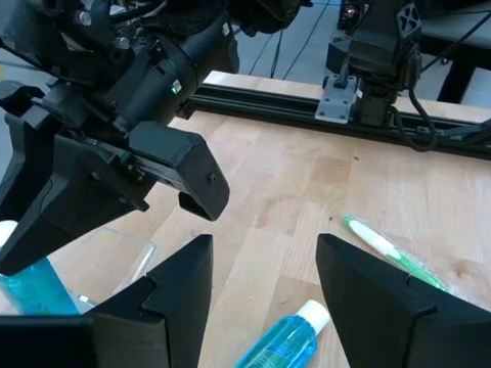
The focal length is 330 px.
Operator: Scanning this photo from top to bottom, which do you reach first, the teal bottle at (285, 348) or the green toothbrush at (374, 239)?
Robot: the green toothbrush
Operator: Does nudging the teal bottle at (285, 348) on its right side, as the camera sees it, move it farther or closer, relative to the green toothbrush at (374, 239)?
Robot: farther
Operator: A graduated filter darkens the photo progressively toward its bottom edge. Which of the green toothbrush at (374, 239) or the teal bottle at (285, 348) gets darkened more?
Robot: the teal bottle
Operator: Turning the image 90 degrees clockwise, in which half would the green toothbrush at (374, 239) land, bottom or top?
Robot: bottom
